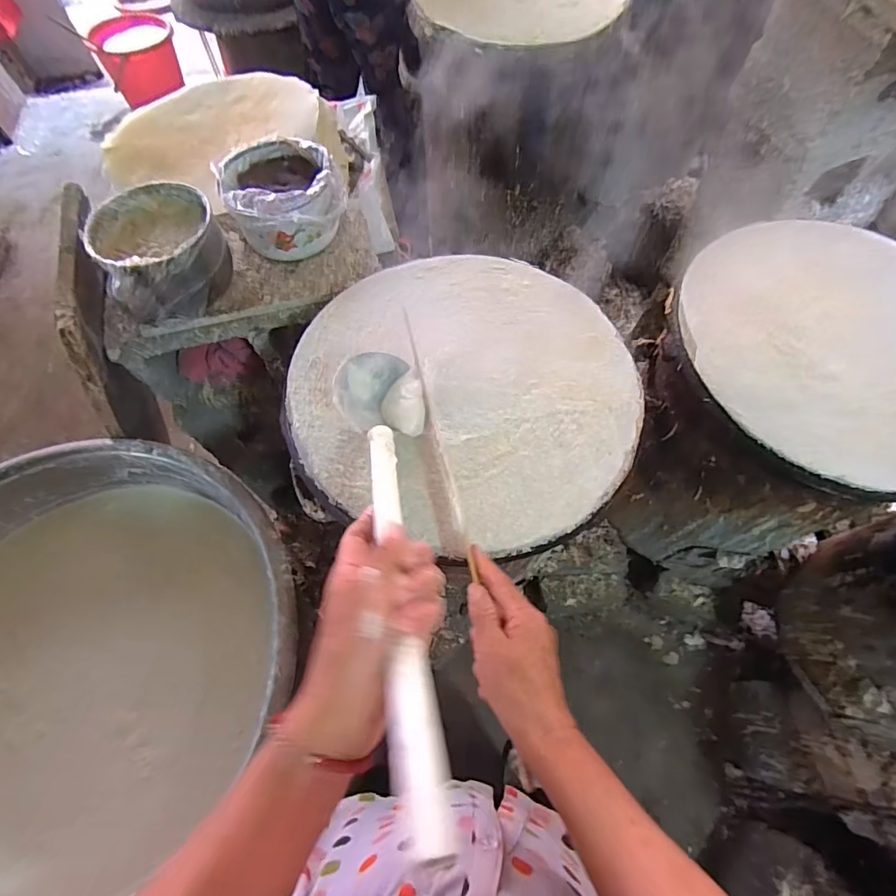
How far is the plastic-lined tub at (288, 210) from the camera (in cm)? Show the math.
Edge pixels: (219, 197), (347, 197)
True size ≈ 17.4 cm
Size in the image = 347 - 219 = 128 px
Focal length ≈ 470 px
Depth = focal length × true size / size in the image = 470 × 17.4 / 128 = 63.9 cm
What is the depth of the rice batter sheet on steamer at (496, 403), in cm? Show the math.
Edge pixels: (285, 405), (642, 405)
True size ≈ 38.6 cm
Size in the image = 642 - 285 = 357 px
Depth = focal length × true size / size in the image = 470 × 38.6 / 357 = 50.8 cm
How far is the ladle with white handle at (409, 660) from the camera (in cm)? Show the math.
Edge pixels: (372, 351), (419, 865)
True size ≈ 38.1 cm
Size in the image = √((419 - 372)² + (865 - 351)²) = 516 px
Depth = focal length × true size / size in the image = 470 × 38.1 / 516 = 34.7 cm
